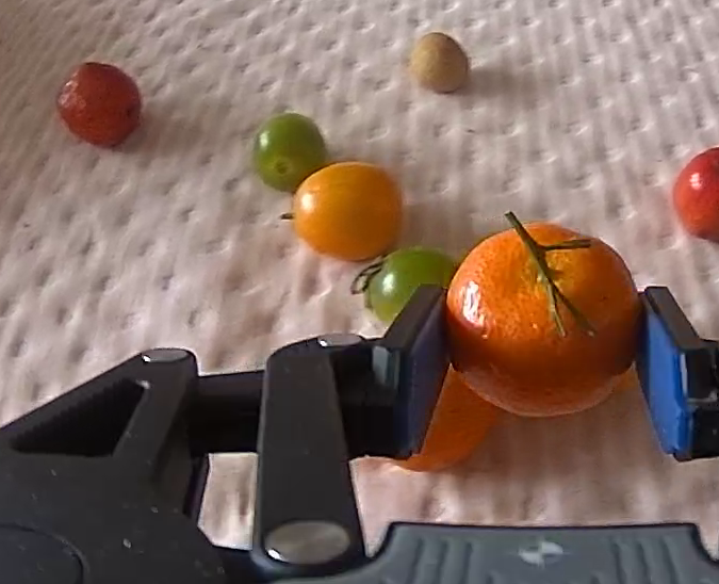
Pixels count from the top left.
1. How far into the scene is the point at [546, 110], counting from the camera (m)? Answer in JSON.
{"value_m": 0.292}
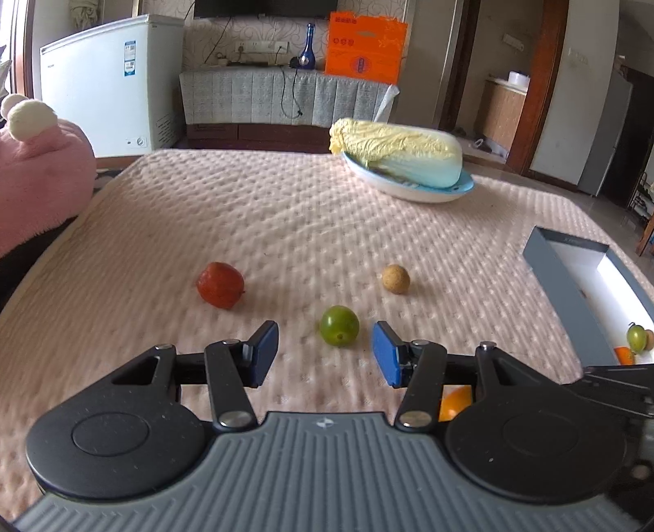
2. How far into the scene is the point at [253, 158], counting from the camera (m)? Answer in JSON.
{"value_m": 0.445}
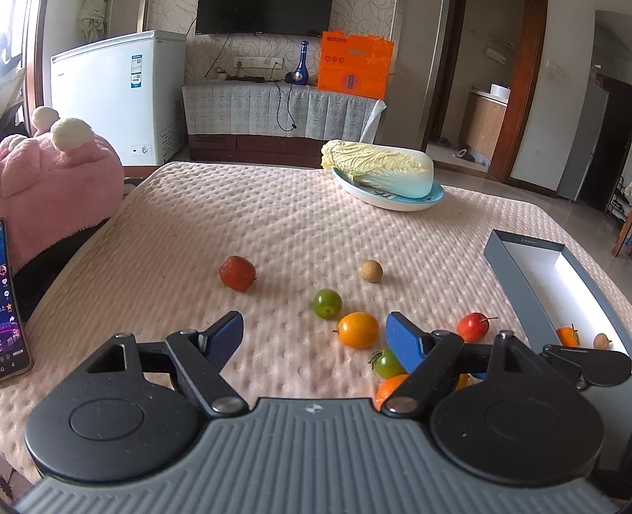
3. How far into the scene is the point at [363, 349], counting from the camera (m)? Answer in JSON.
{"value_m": 0.240}
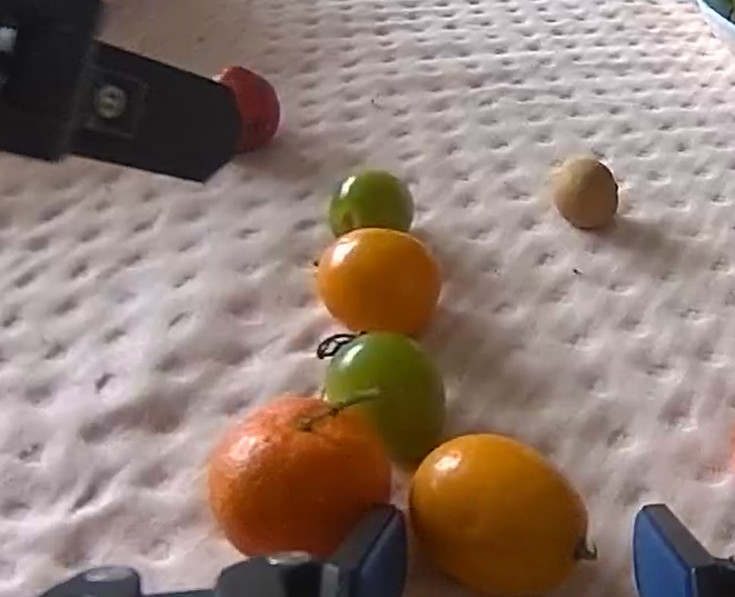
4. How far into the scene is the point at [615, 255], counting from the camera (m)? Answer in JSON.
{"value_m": 0.263}
